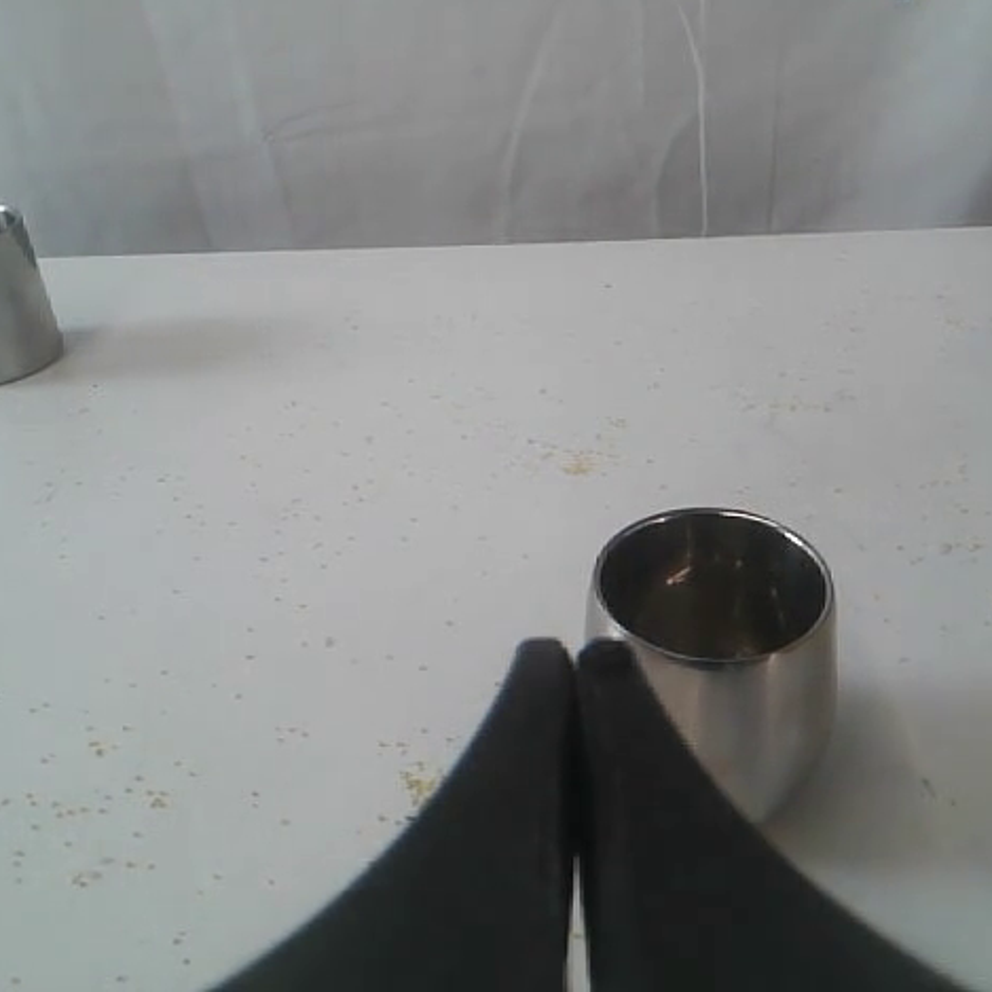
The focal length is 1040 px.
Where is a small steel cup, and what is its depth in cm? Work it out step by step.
Pixel: (720, 599)
Edge pixels: (639, 521), (828, 738)
Size in pixels = √((828 - 639)² + (738 - 521)²) = 288 px
Physical size ≈ 8.4 cm
Depth = focal length · physical size / size in pixels = 1040 · 8.4 / 288 = 30.3 cm
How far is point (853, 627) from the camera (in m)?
0.375
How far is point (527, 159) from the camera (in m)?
0.763
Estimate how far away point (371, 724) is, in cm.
34.5
